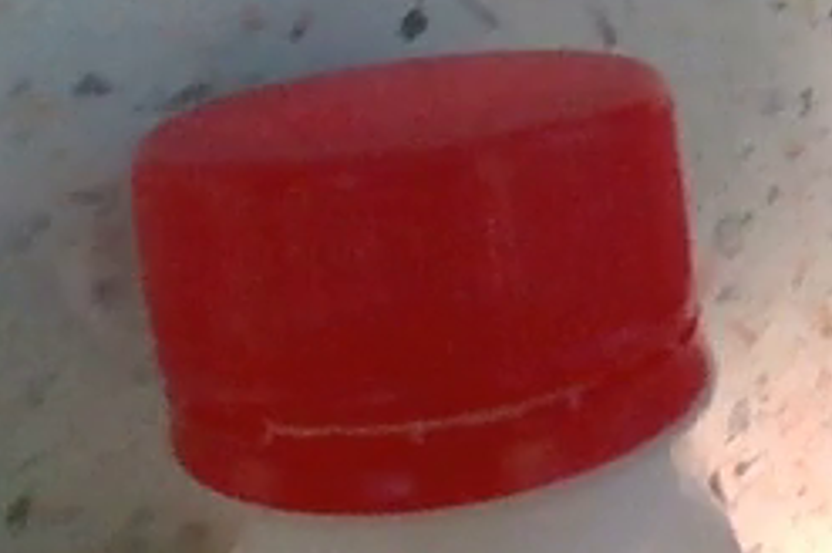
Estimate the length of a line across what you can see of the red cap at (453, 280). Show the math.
Physical size ~ 3.1 cm
Opposite edges: (152, 321), (689, 248)
Size in the image = sqrt((689 - 152)**2 + (321 - 248)**2) = 542 px
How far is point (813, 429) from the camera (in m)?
0.12
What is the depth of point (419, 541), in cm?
7.2
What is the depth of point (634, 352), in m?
0.07
